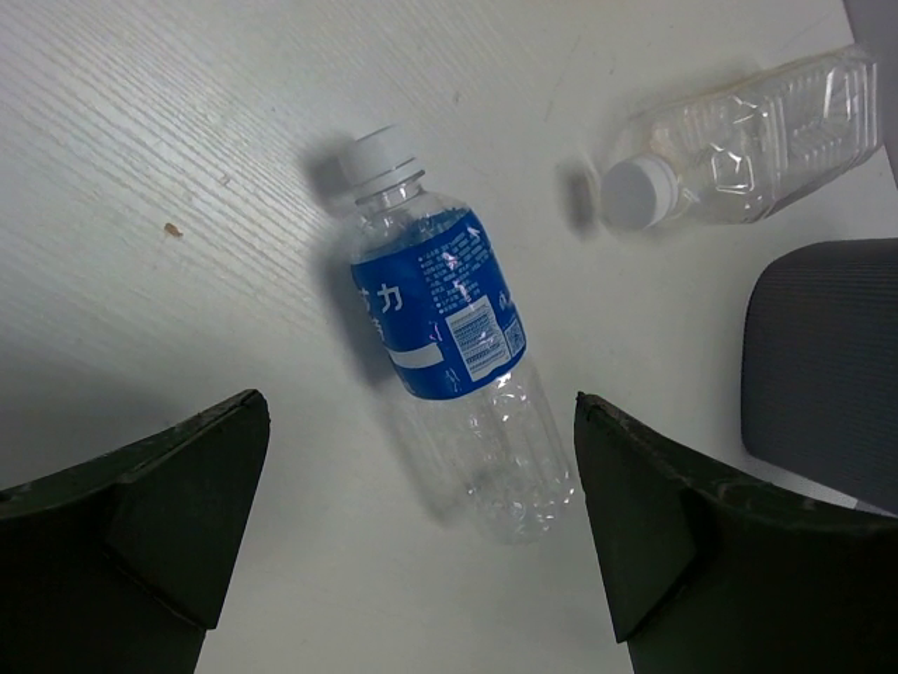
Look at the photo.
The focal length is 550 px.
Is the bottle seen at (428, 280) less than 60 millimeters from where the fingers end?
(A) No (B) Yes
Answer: (A)
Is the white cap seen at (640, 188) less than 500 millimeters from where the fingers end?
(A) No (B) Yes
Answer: (B)
